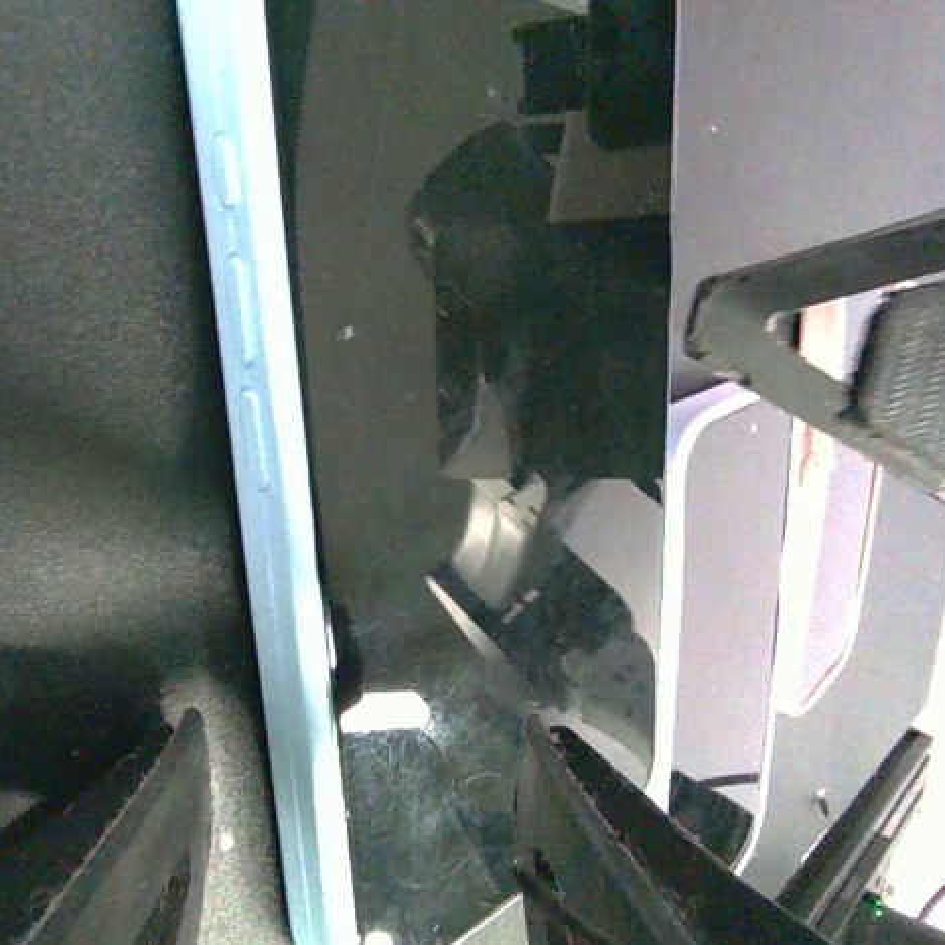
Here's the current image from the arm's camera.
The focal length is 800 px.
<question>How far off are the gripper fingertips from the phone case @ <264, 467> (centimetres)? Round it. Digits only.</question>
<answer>4</answer>
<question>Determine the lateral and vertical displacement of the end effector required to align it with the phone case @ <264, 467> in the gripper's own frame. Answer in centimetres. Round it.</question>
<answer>1 left and 3 up</answer>
